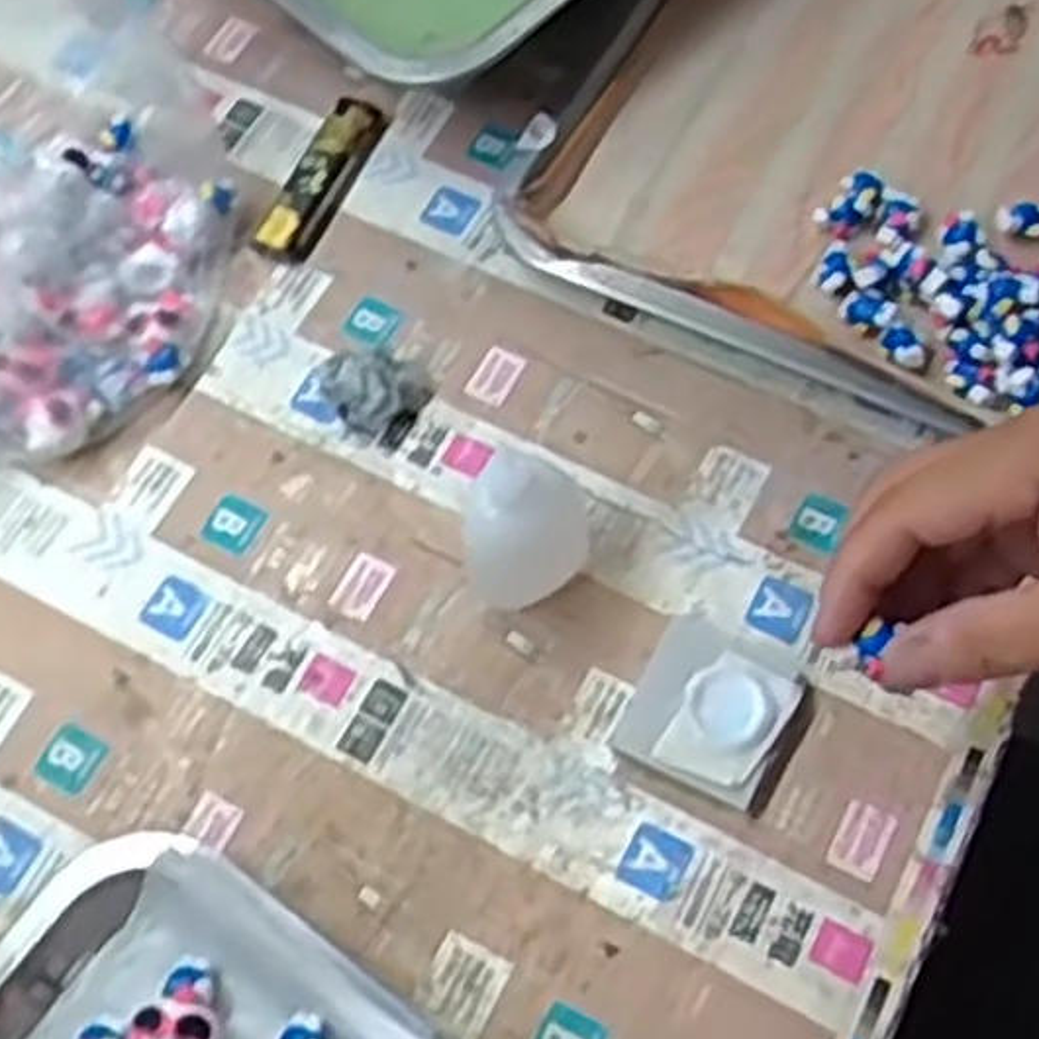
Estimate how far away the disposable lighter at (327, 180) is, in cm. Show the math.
Edge pixels: (367, 101), (272, 258)
Real span ≈ 7.7 cm
Apparent span = sqrt((367 - 272)^2 + (258 - 101)^2) = 184 px
Focal length ≈ 1410 px
Distance = focal length * real span / apparent span = 1410 * 7.7 / 184 = 59.0 cm
